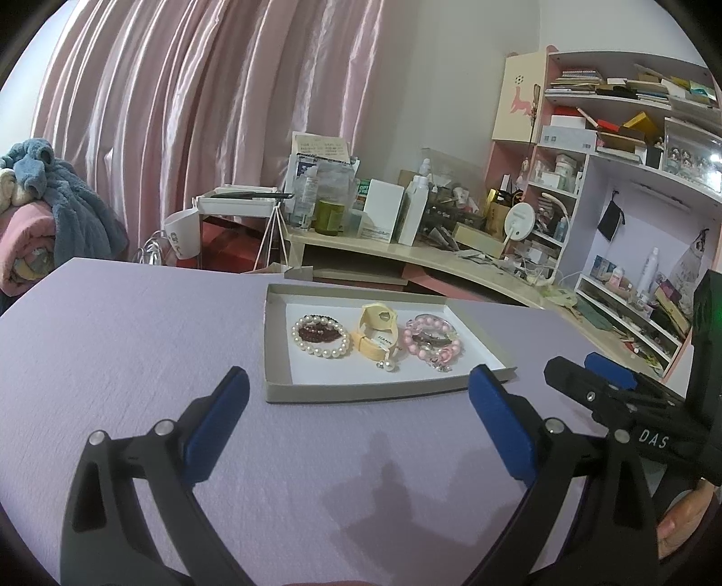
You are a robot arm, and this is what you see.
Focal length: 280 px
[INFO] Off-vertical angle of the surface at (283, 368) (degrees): 83 deg
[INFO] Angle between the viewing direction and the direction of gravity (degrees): 66 deg
